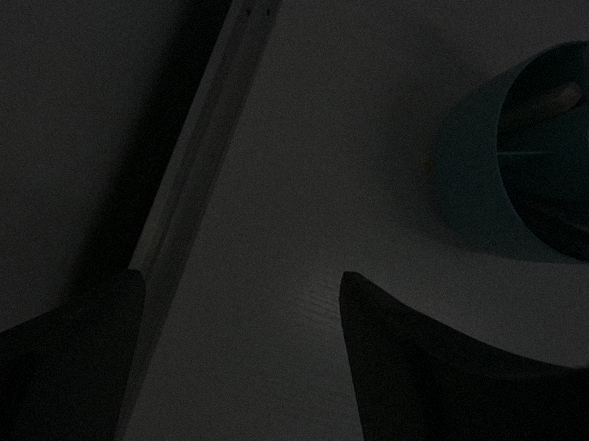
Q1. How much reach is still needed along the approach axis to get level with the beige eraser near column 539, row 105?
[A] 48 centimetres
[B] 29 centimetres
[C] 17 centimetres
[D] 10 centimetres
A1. [C]

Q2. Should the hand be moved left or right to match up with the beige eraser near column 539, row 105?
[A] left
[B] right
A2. [B]

